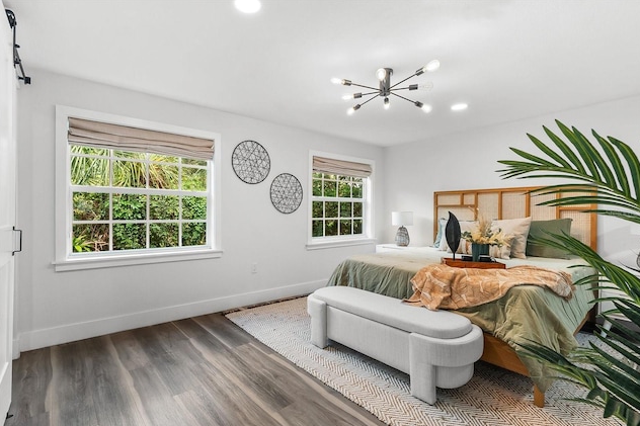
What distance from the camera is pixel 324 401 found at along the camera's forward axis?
2049mm

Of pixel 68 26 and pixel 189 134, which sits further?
pixel 189 134

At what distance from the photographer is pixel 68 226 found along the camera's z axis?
116 inches

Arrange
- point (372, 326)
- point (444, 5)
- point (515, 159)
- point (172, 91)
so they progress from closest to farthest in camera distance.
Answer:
1. point (444, 5)
2. point (372, 326)
3. point (172, 91)
4. point (515, 159)

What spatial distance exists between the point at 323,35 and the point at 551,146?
10.5 feet

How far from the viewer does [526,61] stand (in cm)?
254

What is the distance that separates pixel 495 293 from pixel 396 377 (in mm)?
896

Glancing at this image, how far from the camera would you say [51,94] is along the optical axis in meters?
2.81

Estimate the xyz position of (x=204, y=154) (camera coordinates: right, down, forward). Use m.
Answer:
(-1.30, -0.66, 3.67)

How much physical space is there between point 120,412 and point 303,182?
327 cm

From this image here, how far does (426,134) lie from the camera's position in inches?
190

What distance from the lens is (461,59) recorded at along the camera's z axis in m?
2.53

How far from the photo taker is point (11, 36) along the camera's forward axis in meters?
1.99

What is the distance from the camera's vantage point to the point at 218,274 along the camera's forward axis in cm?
378

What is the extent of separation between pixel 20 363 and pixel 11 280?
1.03m

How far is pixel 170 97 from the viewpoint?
338 centimetres

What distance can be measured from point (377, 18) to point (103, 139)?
2.64m

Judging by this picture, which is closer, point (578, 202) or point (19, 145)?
point (578, 202)

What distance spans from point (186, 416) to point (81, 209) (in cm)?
226

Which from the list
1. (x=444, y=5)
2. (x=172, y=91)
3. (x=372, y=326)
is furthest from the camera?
(x=172, y=91)

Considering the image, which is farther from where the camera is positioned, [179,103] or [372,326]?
[179,103]

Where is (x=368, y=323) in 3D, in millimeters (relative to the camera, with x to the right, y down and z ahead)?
(352, 809, 2403)

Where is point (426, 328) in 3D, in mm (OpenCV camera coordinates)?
(663, 716, 2033)
